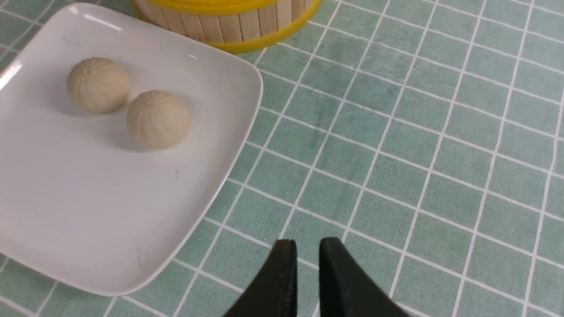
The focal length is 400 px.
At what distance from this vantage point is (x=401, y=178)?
0.360m

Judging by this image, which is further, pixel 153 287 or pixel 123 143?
pixel 123 143

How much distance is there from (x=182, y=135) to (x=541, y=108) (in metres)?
0.343

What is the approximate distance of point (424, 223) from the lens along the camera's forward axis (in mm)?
341

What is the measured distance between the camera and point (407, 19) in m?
0.445

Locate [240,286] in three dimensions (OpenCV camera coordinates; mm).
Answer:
(-40, 97, 320)

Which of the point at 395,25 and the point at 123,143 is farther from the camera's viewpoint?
the point at 395,25

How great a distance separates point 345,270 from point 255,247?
9.78 inches

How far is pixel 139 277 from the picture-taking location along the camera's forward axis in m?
0.307

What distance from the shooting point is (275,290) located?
0.280ft

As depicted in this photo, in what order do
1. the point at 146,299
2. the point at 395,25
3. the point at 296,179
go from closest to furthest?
the point at 146,299
the point at 296,179
the point at 395,25

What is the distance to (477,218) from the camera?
342mm

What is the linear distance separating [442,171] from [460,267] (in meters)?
0.086

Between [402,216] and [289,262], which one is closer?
[289,262]

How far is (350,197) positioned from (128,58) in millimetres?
260

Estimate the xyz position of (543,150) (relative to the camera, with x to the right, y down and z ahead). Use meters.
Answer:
(0.233, -0.014, 0.369)

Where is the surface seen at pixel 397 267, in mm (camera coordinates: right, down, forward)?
(87, 83, 325)

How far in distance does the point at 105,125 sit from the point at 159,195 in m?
0.091

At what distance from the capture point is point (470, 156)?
368 millimetres

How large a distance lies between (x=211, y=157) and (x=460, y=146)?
0.754 ft

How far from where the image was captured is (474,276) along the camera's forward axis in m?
0.320

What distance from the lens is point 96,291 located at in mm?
295

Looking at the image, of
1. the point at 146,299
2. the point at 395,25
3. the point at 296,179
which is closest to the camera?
the point at 146,299
